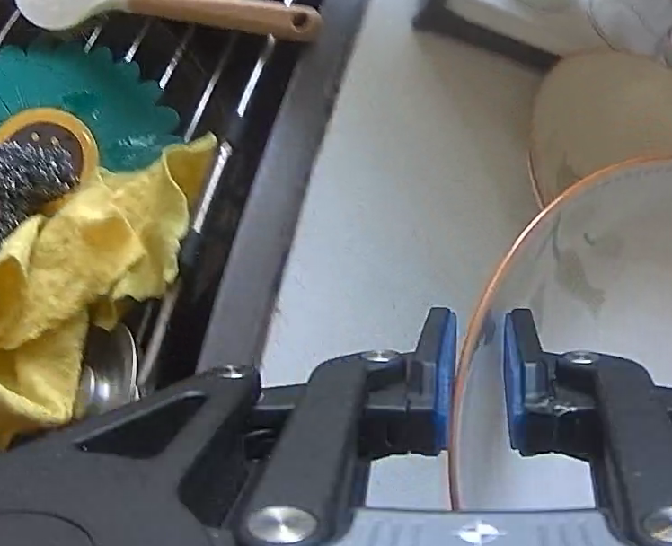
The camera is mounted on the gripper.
point column 402, row 49 z-depth = 364 millimetres.
point column 353, row 391 z-depth = 96 millimetres.
point column 67, row 3 z-depth = 373 millimetres.
point column 571, row 87 z-depth = 352 millimetres.
point column 191, row 83 z-depth = 413 millimetres.
